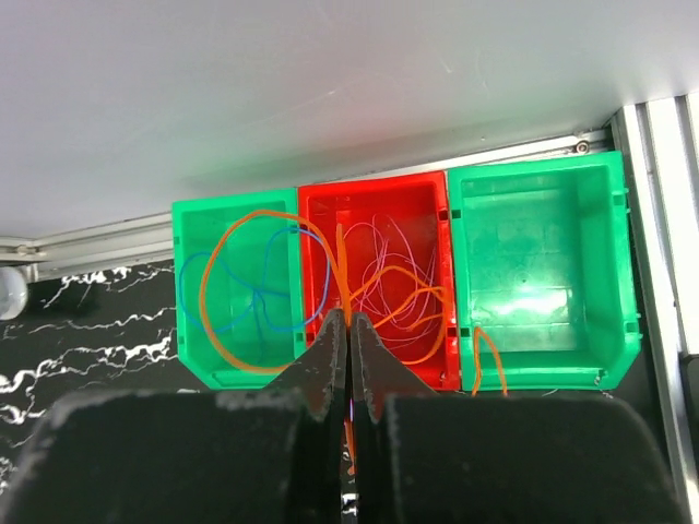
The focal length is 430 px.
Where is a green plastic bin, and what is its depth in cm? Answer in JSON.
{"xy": [542, 257], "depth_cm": 38.0}
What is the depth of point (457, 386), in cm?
35.1
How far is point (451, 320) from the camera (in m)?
0.323
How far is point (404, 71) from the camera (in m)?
0.261
